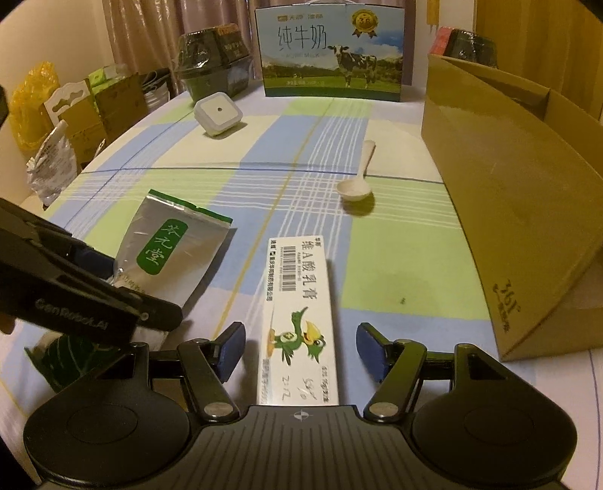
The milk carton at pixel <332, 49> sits 41 centimeters from the camera.
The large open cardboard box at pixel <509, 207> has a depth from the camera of 14 centimeters.
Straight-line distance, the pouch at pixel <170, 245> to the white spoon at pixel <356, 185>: 18 centimeters.
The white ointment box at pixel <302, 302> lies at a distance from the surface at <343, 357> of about 4 centimeters.
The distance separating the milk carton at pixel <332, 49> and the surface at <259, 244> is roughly 42 centimeters.
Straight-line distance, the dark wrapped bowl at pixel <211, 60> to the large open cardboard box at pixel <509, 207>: 55 centimeters.
